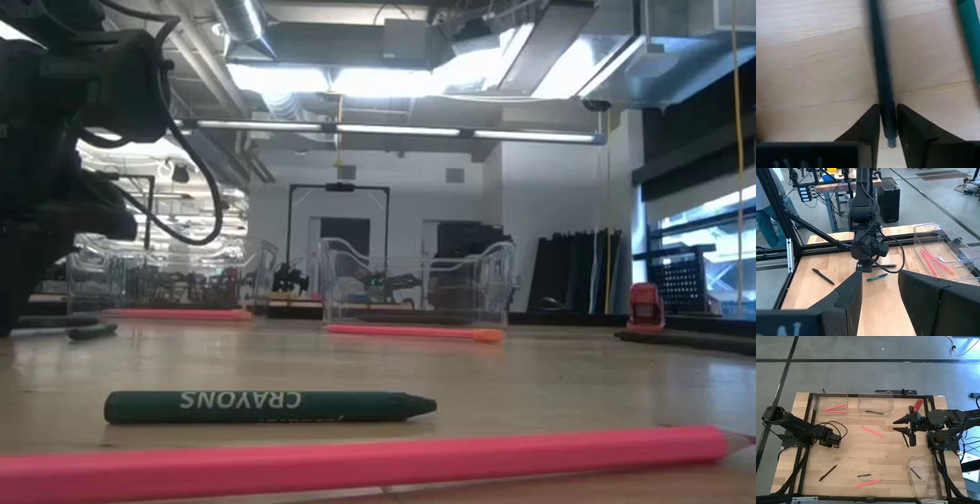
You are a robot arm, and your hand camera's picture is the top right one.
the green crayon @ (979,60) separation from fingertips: 0.068 meters
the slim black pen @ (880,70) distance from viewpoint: 0.102 meters
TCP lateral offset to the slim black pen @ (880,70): left 0.005 meters
